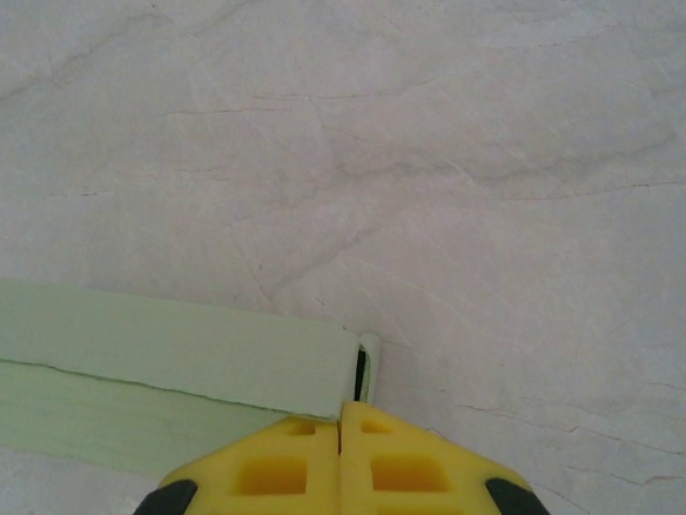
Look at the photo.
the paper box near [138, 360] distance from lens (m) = 0.108
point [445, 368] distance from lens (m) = 0.210
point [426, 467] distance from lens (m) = 0.071
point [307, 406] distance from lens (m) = 0.093
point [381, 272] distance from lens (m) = 0.219
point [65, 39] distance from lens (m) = 0.253
